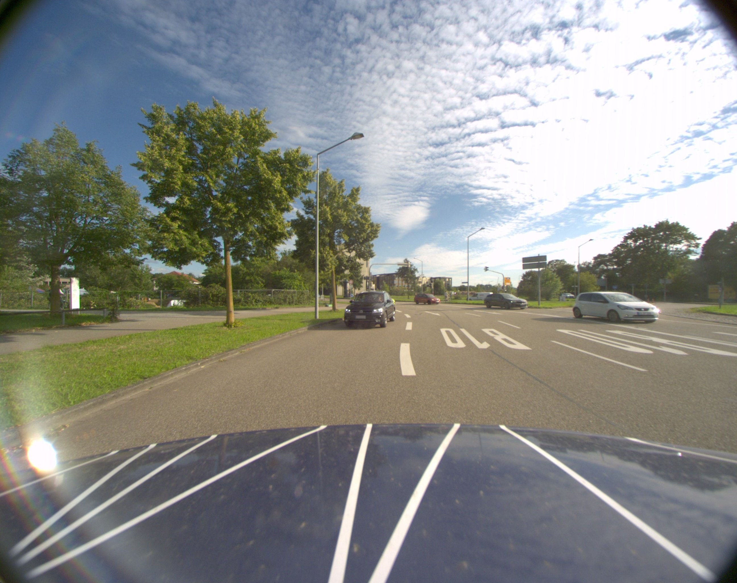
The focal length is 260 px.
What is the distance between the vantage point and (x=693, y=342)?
7.94 meters

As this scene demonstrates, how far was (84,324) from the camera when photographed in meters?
10.9

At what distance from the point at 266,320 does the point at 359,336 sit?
24.2ft

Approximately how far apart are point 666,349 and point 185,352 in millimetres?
13157

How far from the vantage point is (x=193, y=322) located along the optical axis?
13230mm

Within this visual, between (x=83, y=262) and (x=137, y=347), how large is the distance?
23.1 feet

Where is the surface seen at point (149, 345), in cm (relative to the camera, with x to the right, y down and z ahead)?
(-681, 158, 800)

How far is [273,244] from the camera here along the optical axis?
1068 centimetres

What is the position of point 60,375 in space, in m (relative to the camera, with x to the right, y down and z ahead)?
(-6.20, 1.63, 5.19)

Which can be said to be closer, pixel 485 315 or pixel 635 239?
pixel 485 315

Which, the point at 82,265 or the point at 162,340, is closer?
the point at 162,340

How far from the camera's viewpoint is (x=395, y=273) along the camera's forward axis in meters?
70.7

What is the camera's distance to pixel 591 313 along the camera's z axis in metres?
13.5

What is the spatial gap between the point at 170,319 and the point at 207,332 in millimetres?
6634

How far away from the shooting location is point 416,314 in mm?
19565

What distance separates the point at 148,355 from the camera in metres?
6.79

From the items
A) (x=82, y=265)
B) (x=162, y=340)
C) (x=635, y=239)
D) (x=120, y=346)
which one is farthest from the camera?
(x=635, y=239)

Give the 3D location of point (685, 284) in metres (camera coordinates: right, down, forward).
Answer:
(68.38, -2.19, 56.01)

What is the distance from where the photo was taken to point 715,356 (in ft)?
20.5

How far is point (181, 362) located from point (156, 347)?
9.40 feet

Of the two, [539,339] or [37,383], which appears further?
[539,339]

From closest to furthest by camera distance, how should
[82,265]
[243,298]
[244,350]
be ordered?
1. [244,350]
2. [82,265]
3. [243,298]

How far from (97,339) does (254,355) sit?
20.5 feet
